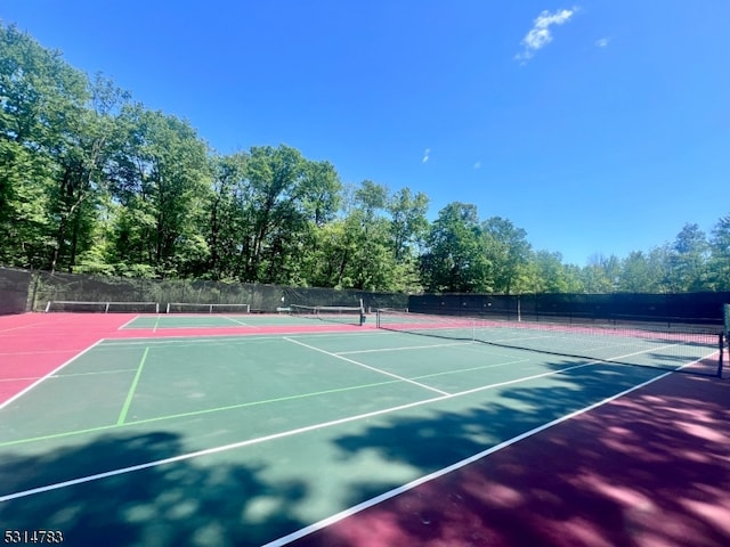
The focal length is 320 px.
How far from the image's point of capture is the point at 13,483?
2973mm

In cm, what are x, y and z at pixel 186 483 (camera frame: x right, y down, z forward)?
(-169, 199, 304)

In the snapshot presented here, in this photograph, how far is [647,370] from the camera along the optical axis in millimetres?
8922

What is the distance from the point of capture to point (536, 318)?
27.0 meters

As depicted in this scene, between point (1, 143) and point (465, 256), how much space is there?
1867 inches

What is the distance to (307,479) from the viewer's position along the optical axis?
319 cm

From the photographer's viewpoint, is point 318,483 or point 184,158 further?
point 184,158

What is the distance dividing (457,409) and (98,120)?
34541mm

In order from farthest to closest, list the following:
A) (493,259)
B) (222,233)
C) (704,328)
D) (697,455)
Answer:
(493,259) > (222,233) > (704,328) > (697,455)

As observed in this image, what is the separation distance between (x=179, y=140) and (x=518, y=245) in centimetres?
4652

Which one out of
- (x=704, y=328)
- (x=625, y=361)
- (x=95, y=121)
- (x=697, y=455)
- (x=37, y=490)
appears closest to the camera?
(x=37, y=490)

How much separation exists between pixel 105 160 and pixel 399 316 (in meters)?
29.2

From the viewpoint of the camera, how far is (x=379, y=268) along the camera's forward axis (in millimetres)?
40531

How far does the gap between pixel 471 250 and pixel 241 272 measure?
32.0 m

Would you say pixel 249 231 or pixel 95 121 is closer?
pixel 95 121

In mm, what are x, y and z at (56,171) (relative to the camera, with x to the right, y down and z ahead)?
(-23254, -7694, 24266)

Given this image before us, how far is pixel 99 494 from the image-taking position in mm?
2838

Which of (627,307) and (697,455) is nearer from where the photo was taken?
(697,455)

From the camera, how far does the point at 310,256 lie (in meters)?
38.9

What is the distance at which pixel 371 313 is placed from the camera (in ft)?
104

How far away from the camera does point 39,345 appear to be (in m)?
9.55

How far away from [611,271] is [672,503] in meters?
88.4

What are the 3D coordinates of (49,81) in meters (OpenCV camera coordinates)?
(-23.51, -14.33, 24.00)
